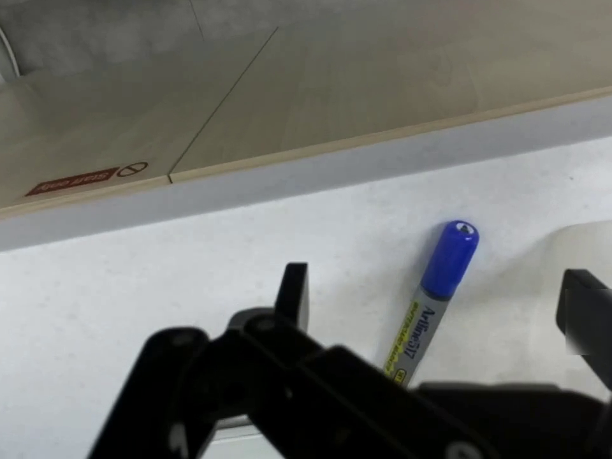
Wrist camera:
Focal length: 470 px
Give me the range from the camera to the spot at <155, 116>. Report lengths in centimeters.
About 49cm from the camera.
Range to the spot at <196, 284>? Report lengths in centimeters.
That's 26cm.
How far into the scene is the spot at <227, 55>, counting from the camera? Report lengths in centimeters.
It's roughly 71cm from the lens.
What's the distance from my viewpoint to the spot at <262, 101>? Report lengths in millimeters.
Estimated at 441mm.
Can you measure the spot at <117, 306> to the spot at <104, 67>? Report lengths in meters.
The distance is about 0.76m.
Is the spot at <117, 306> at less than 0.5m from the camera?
yep
